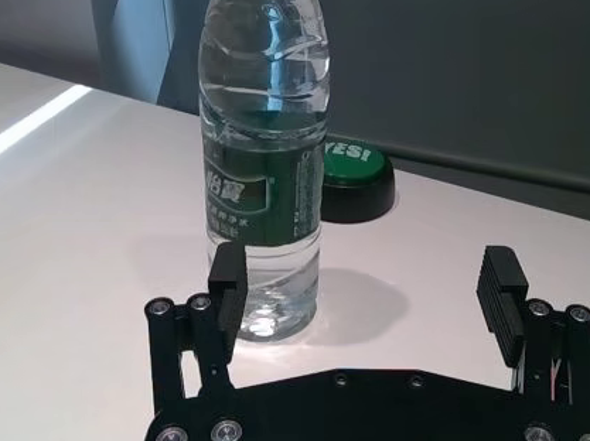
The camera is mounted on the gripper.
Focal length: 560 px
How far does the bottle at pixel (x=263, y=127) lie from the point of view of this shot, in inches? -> Close to 9.6in.
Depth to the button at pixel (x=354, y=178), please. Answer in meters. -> Approximately 0.408m.
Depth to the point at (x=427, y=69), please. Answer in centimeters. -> Approximately 76.9cm.
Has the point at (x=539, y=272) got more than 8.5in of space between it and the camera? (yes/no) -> Yes
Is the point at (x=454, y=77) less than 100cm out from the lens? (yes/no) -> Yes
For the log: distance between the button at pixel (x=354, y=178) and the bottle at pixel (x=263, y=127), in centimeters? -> roughly 17.5cm
